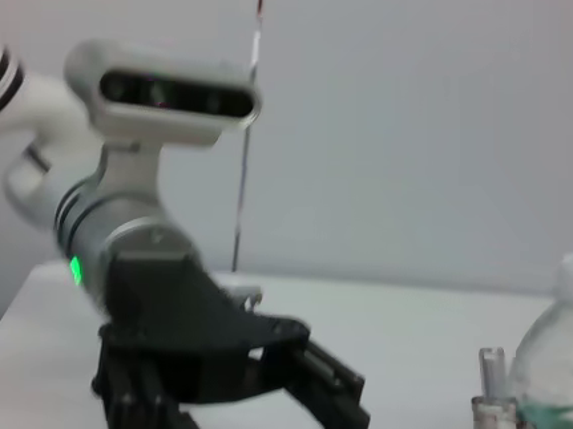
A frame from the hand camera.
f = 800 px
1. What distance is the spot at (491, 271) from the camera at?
34.8 inches
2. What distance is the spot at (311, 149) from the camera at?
32.7 inches
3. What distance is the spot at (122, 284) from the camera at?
14.9 inches
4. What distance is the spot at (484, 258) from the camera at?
34.6 inches
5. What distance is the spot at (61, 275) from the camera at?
31.3 inches
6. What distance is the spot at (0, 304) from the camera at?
33.6 inches
